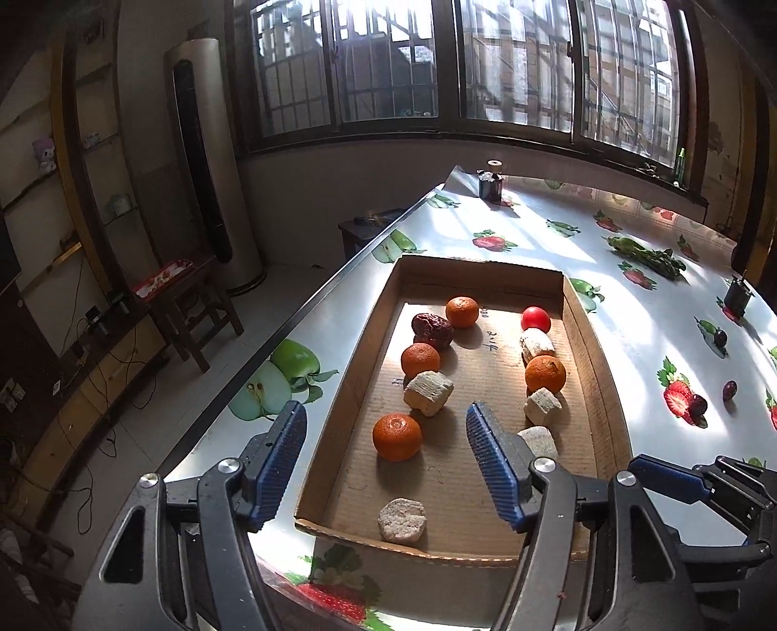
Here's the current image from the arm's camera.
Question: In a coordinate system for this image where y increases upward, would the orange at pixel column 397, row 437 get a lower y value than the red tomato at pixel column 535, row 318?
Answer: Yes

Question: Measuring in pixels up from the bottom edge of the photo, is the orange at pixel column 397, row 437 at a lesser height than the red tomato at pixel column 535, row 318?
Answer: Yes

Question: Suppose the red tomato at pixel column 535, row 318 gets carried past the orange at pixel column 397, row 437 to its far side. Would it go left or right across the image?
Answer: Left

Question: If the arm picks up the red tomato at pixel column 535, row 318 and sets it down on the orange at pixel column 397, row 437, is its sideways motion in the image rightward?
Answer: No

